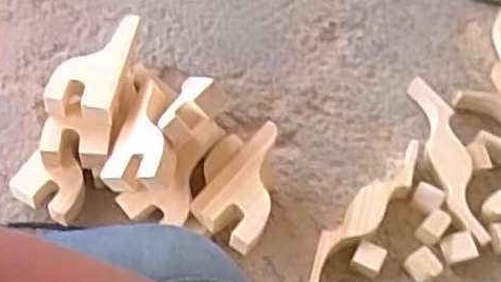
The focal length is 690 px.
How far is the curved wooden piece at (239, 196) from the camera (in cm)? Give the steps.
Edge pixels: (277, 129), (202, 227)
True size: about 11.7 cm
Apparent size = sqrt((277 - 202)^2 + (227 - 129)^2) = 123 px
Depth = focal length * true size / apparent size = 690 * 11.7 / 123 = 65.6 cm
